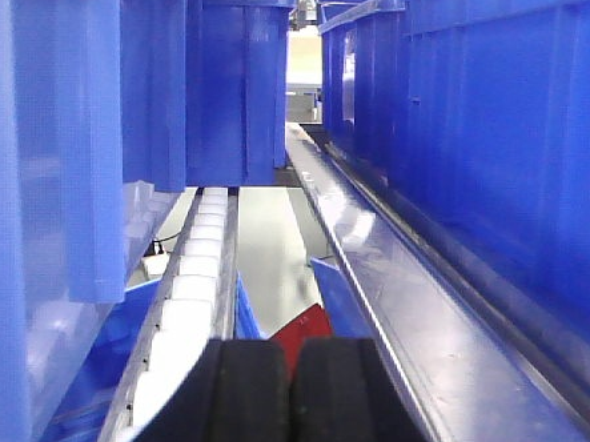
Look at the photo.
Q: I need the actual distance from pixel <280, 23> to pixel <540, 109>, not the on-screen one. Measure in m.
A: 0.355 metres
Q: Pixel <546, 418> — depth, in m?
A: 0.235 metres
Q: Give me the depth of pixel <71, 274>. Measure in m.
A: 0.254 metres
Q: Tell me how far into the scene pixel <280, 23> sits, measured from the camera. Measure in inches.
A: 24.2 inches
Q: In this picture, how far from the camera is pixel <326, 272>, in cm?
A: 40.8 centimetres
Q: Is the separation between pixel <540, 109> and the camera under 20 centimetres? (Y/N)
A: N
